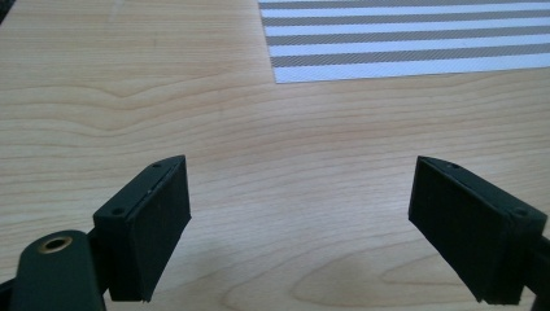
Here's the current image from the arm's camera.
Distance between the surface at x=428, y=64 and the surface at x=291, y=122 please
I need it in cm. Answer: 11.5cm
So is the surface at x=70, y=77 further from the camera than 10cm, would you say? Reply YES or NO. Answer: YES
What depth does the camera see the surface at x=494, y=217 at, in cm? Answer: 6.4cm
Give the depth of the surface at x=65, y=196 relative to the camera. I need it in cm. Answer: 13.2cm
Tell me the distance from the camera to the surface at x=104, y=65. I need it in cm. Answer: 18.0cm
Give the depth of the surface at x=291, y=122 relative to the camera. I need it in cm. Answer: 16.4cm
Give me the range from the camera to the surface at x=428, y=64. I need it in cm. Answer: 19.9cm
